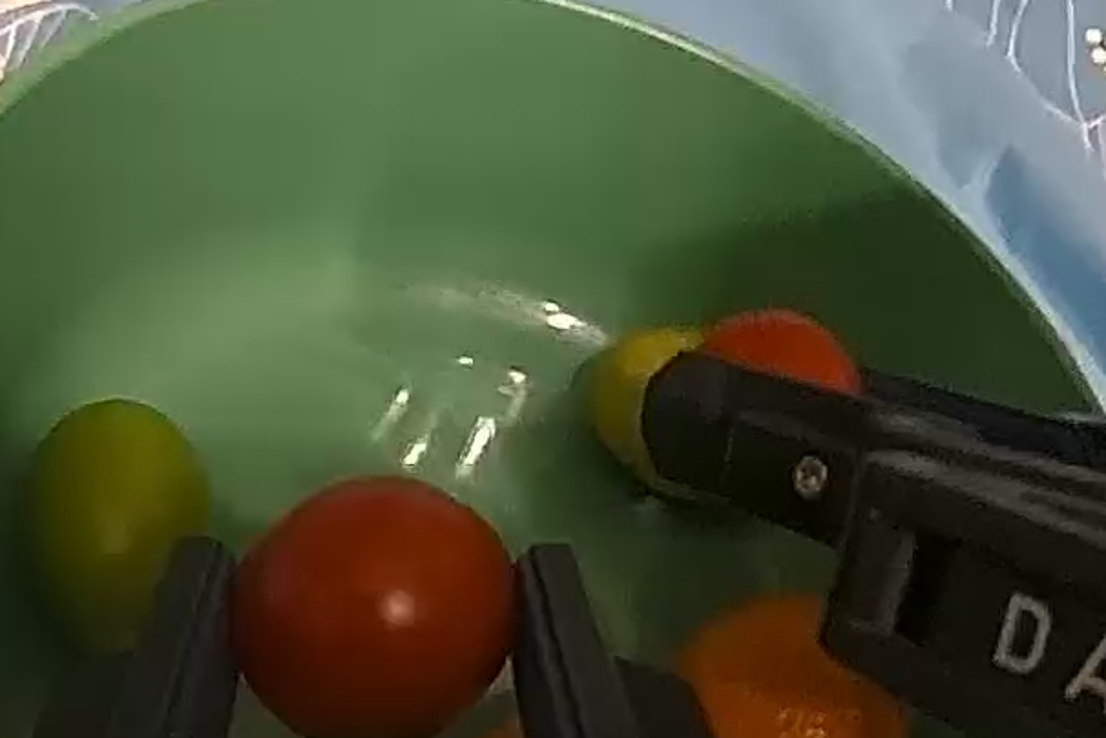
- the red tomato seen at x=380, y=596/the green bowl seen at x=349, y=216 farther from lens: green bowl
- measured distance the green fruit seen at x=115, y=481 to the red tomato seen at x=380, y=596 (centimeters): 8.0
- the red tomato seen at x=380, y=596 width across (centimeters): 2.9
